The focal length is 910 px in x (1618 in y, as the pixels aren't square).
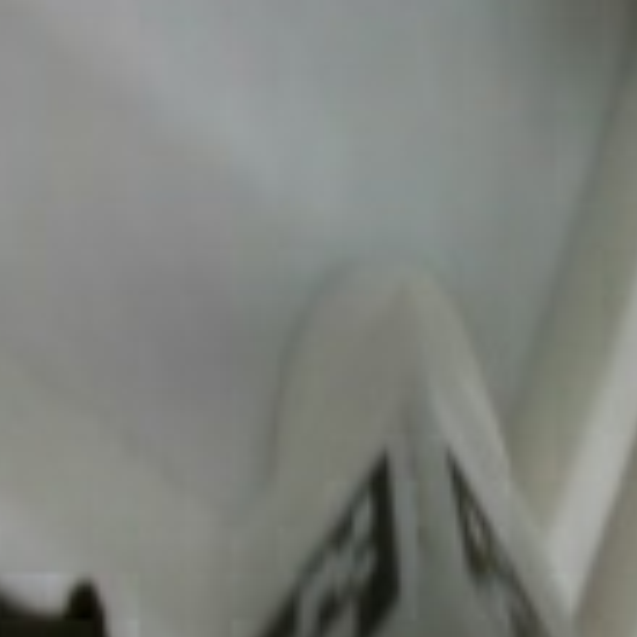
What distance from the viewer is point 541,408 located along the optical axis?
0.14 metres

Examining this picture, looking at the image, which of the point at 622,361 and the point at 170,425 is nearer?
the point at 622,361

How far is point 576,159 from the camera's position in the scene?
144 mm

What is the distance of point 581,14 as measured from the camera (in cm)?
14.0

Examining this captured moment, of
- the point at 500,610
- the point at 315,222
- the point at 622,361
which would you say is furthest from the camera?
the point at 315,222

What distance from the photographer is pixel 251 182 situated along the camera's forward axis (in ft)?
0.48

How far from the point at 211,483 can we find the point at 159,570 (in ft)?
0.07

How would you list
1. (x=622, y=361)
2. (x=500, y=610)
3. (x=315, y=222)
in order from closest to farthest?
(x=500, y=610) → (x=622, y=361) → (x=315, y=222)

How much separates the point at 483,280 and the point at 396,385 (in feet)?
0.17

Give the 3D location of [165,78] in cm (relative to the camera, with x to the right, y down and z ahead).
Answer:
(-2.3, -2.1, 14.3)

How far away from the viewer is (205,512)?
151 millimetres

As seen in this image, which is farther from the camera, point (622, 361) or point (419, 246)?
point (419, 246)

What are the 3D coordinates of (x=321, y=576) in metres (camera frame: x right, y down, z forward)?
(0.000, 0.014, 0.089)

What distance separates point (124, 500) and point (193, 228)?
0.03 metres

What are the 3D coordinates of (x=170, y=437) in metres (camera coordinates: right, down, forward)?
(-0.023, 0.011, 0.152)

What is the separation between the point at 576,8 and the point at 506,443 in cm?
4.2

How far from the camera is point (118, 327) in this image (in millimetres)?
149

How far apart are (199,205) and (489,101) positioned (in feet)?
0.15

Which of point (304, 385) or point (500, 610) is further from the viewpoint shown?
point (304, 385)

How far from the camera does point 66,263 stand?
0.15 metres

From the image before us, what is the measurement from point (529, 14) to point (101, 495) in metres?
0.08

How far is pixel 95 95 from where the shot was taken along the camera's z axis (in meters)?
0.14

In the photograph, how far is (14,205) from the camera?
0.480ft
